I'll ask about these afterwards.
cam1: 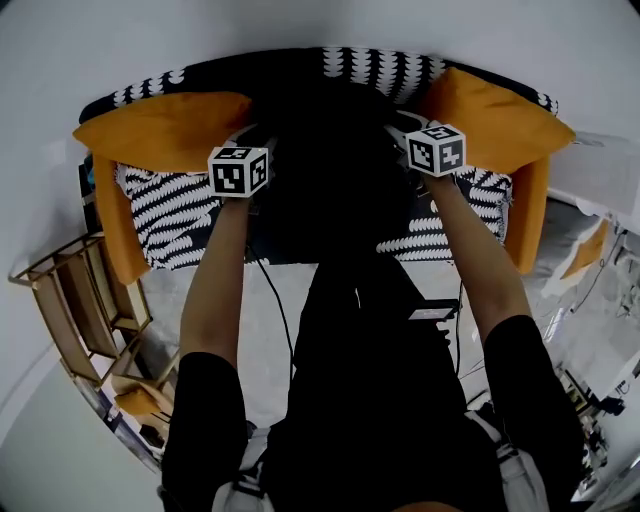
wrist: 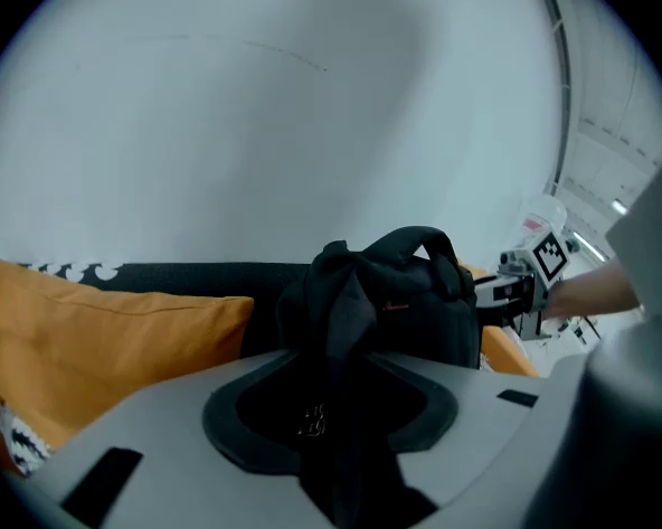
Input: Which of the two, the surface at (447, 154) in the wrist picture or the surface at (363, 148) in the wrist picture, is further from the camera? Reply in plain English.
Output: The surface at (447, 154) in the wrist picture is further.
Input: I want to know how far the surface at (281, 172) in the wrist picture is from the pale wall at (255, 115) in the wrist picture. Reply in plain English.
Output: Estimated: 7.2 cm.
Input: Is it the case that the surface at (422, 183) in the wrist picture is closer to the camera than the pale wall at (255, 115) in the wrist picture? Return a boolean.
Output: False
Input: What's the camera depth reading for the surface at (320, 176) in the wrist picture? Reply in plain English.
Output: It's roughly 20.1 cm from the lens.
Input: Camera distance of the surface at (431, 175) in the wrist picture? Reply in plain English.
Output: 27.7 cm.
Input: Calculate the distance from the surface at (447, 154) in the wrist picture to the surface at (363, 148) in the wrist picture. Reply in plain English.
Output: I'd say 20.9 cm.
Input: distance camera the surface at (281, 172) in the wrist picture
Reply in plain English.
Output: It's about 18.2 cm away.
